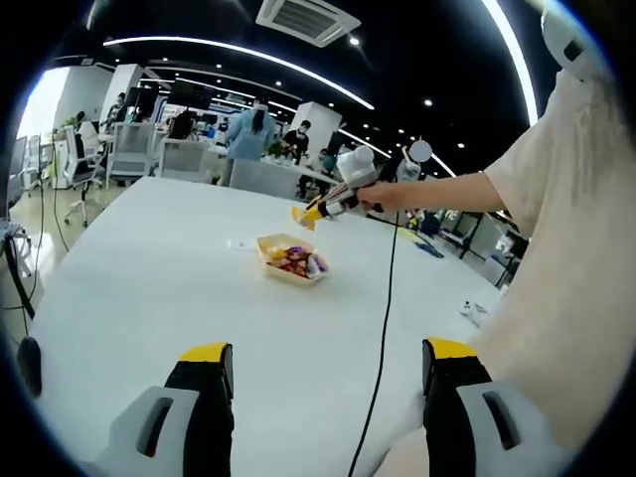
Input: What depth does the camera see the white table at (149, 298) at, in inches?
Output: 11 inches
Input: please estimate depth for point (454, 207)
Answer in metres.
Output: 0.33 metres
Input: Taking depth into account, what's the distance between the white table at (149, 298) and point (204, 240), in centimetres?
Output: 25 centimetres
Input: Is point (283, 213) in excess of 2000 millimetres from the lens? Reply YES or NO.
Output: NO
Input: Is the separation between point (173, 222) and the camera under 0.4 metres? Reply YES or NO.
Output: NO
